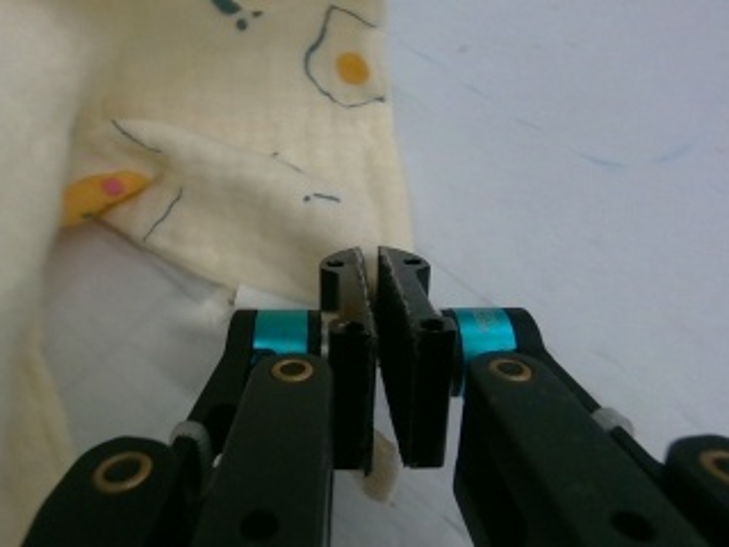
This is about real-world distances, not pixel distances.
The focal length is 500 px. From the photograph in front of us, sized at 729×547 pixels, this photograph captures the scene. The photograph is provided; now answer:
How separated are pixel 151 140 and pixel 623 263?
0.413 ft

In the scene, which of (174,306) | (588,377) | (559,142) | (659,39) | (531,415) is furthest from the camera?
(659,39)

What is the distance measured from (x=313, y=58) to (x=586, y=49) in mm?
98

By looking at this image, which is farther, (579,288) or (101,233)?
(579,288)

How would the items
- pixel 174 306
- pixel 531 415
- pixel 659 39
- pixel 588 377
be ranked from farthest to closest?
1. pixel 659 39
2. pixel 588 377
3. pixel 174 306
4. pixel 531 415

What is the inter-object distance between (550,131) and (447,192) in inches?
1.71

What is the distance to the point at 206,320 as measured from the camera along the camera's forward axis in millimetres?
97

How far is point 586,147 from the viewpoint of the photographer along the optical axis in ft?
0.516

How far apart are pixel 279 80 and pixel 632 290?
0.111 metres

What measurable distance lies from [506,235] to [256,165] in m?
0.070

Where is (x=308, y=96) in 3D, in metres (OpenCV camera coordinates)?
(-0.016, -0.049, 0.137)

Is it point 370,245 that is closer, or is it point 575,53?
point 370,245

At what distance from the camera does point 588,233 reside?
0.144 metres

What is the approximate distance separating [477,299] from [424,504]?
51 millimetres

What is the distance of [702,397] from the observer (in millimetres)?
129

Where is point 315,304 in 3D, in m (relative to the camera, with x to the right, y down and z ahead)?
(-0.010, 0.006, 0.103)

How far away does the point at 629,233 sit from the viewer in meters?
0.146

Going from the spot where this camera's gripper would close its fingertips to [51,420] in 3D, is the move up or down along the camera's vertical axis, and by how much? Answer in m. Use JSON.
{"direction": "down", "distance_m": 0.020}

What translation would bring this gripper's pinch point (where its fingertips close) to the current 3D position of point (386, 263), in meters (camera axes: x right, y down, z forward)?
(0.006, -0.008, -0.018)

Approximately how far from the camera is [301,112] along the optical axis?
134 millimetres

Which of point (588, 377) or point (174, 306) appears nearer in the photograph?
point (174, 306)

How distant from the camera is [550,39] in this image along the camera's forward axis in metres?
0.176

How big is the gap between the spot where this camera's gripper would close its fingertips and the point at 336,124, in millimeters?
52

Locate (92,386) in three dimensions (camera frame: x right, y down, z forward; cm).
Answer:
(-5.9, 2.5, 10.2)

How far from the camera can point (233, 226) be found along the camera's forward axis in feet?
0.349

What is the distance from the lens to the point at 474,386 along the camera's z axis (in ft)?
0.226

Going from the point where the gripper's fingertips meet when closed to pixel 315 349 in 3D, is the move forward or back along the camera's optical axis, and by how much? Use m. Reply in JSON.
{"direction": "back", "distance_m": 0.033}
